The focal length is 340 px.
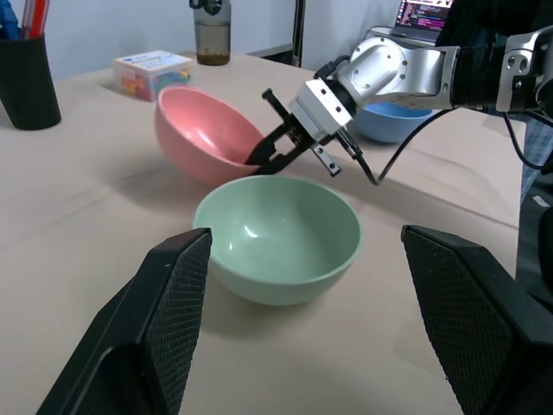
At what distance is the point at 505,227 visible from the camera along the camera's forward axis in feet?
1.236

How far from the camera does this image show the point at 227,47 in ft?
2.538

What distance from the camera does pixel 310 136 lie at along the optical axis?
326 mm

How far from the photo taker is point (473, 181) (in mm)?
450

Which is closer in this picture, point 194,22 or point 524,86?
point 524,86

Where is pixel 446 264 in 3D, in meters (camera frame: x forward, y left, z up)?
(0.078, -0.038, -0.013)

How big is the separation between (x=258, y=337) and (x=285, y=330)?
20mm

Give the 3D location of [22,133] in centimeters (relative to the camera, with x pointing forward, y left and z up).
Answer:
(47.0, 35.9, 10.5)

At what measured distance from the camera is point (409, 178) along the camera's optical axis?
0.441 m

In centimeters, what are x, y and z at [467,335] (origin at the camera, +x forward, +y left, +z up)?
(6.9, -3.9, -2.6)

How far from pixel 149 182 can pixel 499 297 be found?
0.383 meters

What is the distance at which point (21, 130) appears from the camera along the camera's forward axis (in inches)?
18.77

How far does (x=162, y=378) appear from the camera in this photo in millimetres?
62

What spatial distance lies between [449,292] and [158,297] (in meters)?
0.062

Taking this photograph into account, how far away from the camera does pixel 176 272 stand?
7.1 cm

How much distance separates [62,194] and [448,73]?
41.1 cm

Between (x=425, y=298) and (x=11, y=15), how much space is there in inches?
22.70

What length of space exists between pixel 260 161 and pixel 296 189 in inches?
2.05

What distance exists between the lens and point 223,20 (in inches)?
28.56

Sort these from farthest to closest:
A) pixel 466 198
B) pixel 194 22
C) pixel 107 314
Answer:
pixel 194 22 > pixel 466 198 > pixel 107 314

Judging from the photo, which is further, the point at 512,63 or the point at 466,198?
the point at 466,198

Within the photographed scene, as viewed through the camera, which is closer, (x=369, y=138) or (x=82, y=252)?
(x=82, y=252)

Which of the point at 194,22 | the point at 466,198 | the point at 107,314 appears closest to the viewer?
the point at 107,314
